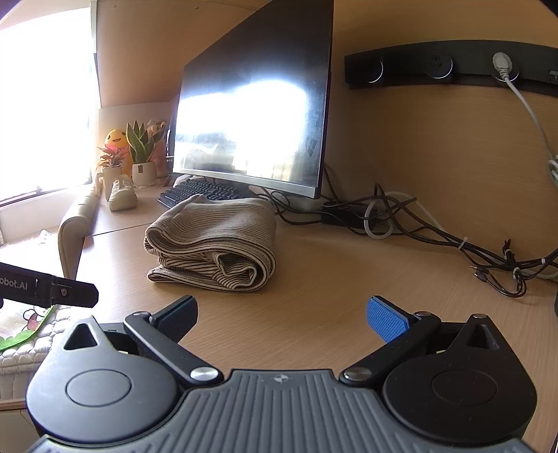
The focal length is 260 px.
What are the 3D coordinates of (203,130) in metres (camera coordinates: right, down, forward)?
(-0.207, -0.263, 0.656)

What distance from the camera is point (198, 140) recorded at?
692 mm

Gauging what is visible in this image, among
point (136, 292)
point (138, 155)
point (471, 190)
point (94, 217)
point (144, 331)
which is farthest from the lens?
point (138, 155)

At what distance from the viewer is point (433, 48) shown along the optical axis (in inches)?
12.46

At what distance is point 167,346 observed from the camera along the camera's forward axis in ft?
0.214

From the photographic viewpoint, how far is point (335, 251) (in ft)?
1.270

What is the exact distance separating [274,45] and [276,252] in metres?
0.362

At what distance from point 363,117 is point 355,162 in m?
0.095

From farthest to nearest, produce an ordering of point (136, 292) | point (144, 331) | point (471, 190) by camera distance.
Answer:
point (471, 190), point (136, 292), point (144, 331)

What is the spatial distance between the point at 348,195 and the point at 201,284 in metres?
0.366

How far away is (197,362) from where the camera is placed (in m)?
0.062

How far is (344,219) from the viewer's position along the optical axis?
496 millimetres

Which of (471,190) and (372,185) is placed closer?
(471,190)

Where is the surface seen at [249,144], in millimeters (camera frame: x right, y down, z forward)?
(-55, -152, 464)

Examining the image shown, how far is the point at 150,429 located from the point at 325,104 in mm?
347

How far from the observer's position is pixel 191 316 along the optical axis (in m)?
0.107

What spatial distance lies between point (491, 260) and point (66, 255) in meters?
0.828

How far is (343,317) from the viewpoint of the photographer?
0.235 metres

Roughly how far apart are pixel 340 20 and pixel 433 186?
1.452ft

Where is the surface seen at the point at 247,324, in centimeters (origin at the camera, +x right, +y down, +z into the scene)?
(-2.9, 9.1, 22.9)

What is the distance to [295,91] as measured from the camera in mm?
349

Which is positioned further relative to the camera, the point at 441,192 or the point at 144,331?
the point at 441,192
